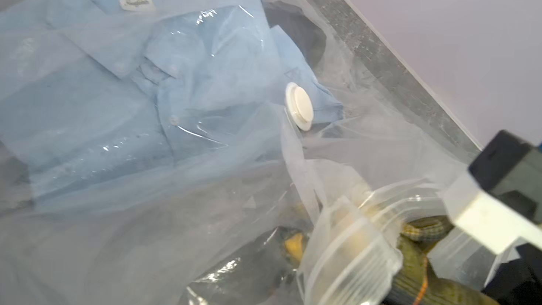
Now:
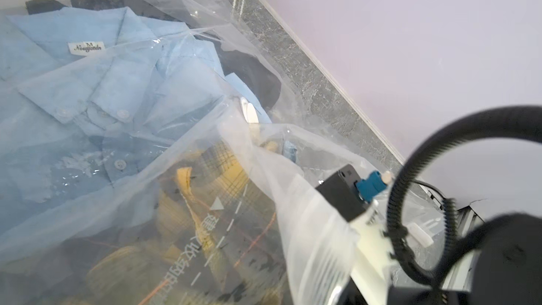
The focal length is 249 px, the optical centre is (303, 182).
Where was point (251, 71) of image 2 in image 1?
[296, 25]
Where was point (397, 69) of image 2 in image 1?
[455, 9]
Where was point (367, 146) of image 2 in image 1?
[415, 102]
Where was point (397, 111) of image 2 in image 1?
[451, 61]
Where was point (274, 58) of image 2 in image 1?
[313, 8]
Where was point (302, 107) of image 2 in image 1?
[345, 61]
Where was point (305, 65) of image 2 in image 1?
[346, 14]
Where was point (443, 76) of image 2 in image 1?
[513, 12]
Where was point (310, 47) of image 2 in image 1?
out of view
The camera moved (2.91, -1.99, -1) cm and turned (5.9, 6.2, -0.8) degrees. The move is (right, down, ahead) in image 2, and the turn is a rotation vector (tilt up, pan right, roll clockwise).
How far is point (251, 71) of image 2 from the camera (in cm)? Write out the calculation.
Same point in image 1: (296, 25)
Lens distortion: small, but non-square pixels can throw off triangulation
Estimated depth: about 45.9 cm
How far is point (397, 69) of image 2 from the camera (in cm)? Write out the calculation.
Same point in image 1: (455, 9)
Lens distortion: small, but non-square pixels can throw off triangulation
Estimated depth: about 48.0 cm
